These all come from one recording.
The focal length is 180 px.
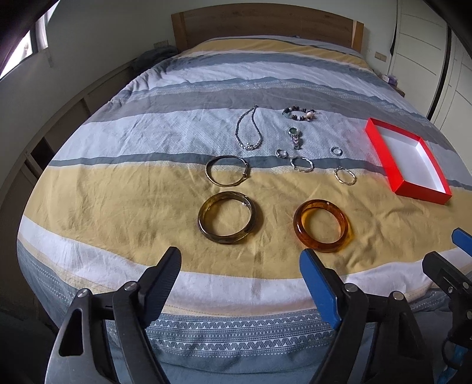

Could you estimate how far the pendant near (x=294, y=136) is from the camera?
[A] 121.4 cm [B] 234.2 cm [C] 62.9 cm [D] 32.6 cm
[D] 32.6 cm
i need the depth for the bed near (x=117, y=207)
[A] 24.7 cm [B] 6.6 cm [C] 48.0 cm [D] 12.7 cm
[A] 24.7 cm
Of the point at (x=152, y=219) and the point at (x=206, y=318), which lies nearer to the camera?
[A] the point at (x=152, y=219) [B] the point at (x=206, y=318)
[B] the point at (x=206, y=318)
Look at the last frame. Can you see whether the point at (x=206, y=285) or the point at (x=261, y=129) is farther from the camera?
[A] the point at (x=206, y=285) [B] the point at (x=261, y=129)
[B] the point at (x=261, y=129)
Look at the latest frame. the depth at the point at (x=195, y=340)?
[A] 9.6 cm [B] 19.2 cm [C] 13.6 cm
[C] 13.6 cm
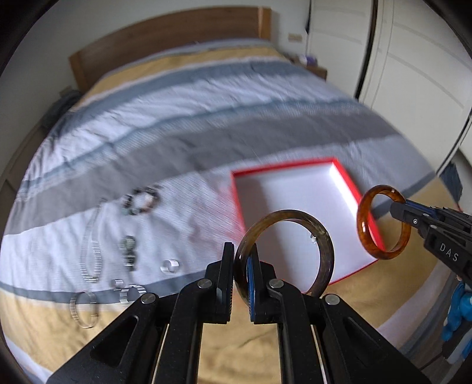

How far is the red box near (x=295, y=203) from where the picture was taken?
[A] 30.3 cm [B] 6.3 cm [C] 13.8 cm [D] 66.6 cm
[A] 30.3 cm
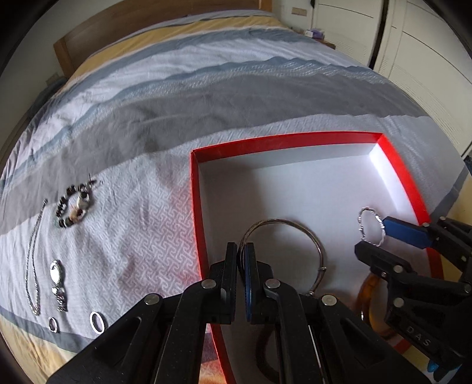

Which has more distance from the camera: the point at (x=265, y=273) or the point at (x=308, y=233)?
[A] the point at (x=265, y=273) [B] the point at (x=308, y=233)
[B] the point at (x=308, y=233)
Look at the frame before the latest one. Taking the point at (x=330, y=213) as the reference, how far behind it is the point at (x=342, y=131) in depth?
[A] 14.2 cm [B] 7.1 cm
[A] 14.2 cm
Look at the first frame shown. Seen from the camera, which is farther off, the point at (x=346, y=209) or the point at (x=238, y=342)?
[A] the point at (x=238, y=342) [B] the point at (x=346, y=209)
[B] the point at (x=346, y=209)
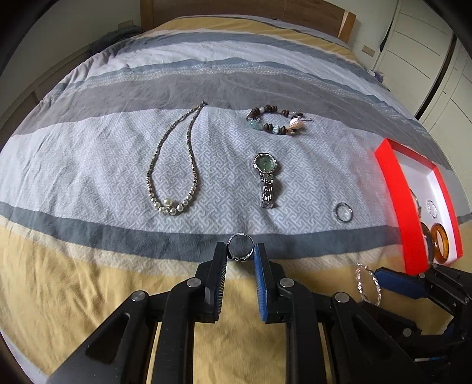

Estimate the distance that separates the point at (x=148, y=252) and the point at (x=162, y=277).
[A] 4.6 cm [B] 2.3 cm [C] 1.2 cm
[B] 2.3 cm
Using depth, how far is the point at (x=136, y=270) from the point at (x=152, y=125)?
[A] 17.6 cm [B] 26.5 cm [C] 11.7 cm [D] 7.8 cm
[A] 17.6 cm
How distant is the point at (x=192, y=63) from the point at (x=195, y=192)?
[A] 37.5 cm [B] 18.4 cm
[A] 37.5 cm
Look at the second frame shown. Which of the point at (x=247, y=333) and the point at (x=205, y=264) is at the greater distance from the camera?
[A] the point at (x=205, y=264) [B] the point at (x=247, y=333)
[A] the point at (x=205, y=264)
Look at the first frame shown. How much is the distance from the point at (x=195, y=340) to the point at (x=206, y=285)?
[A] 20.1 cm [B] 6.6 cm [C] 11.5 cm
[B] 6.6 cm
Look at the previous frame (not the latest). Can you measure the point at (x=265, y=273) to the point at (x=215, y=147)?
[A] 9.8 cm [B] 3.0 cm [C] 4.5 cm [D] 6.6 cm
[A] 9.8 cm
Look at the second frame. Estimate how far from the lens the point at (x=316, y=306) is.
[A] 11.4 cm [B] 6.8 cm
[B] 6.8 cm
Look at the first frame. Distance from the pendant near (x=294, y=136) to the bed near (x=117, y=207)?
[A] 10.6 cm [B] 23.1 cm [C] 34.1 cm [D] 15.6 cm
[C] 34.1 cm
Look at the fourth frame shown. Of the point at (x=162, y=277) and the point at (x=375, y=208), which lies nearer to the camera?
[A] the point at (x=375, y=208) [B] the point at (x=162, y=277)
[B] the point at (x=162, y=277)
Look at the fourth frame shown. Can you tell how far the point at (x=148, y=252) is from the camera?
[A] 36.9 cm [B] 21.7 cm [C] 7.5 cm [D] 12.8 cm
[D] 12.8 cm
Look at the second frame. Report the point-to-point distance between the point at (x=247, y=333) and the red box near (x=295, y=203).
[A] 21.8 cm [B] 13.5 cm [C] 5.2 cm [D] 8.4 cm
[A] 21.8 cm
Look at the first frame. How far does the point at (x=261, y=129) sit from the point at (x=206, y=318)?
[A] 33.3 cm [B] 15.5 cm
[A] 33.3 cm
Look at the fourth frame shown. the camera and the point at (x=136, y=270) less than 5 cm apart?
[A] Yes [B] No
[B] No
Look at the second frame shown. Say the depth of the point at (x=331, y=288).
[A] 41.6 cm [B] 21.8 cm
[B] 21.8 cm
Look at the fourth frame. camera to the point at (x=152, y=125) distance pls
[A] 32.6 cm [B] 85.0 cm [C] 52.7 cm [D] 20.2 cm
[D] 20.2 cm
